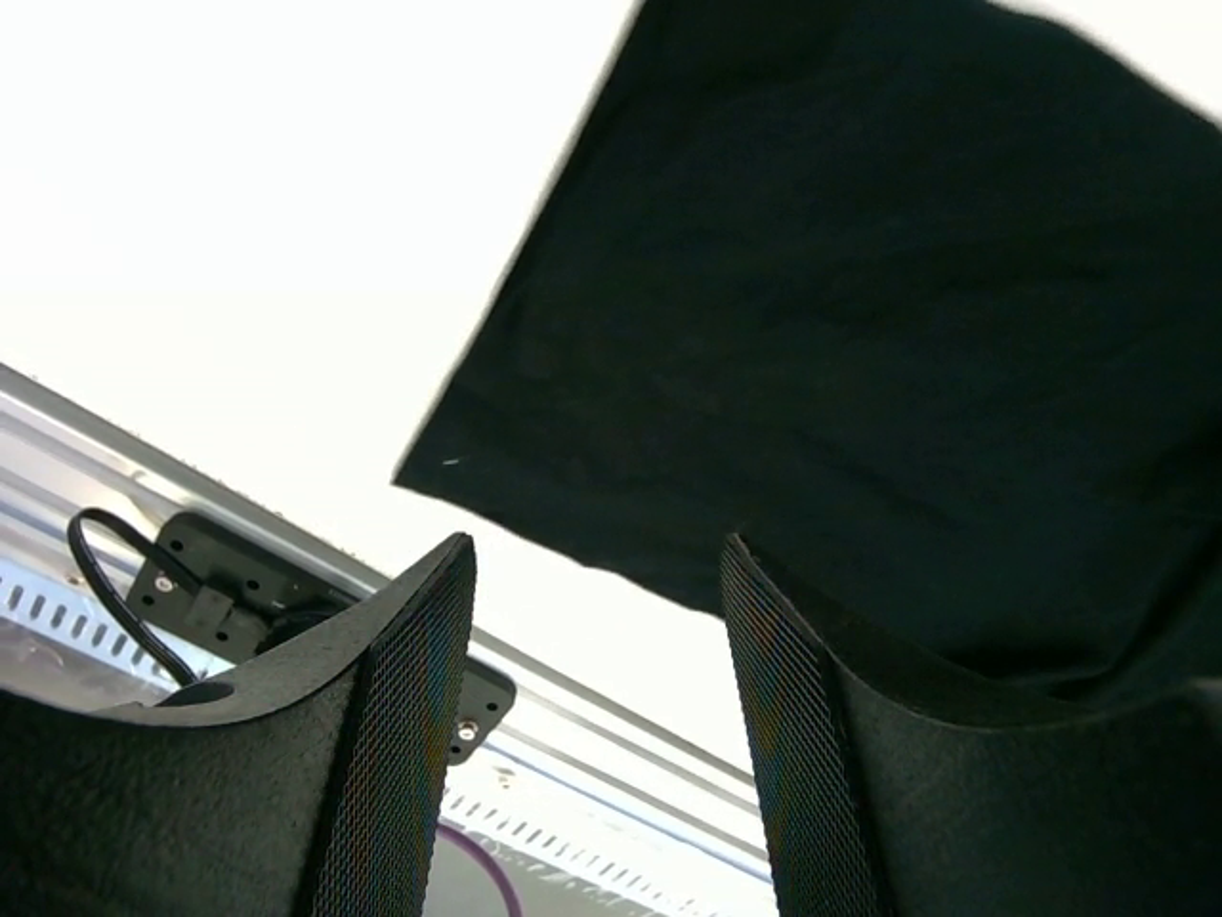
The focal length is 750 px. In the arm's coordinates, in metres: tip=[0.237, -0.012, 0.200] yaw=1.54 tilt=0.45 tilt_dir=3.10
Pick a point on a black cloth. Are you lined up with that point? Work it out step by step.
Black cloth: at (860, 297)
Where the gripper would land: (596, 324)
Offset right in the image ≈ 0.109 m
Offset up in the image ≈ 0.013 m
Image right, in the arm's axes = (cos(yaw), sin(yaw)) = (cos(1.54), sin(1.54)) = (0.031, 1.000)
Image up, in the arm's axes = (-sin(yaw), cos(yaw)) = (-1.000, 0.031)
Move = offset right × image right + offset up × image up = 0.109 × (0.031, 1.000) + 0.013 × (-1.000, 0.031) = (-0.010, 0.109) m
Target = tip + move = (0.237, -0.012) + (-0.010, 0.109) = (0.227, 0.097) m
Length of the move = √((-0.010)² + 0.109²) = 0.109 m
Lined up (within 0.02 m)? 0.109 ≥ 0.02, so no
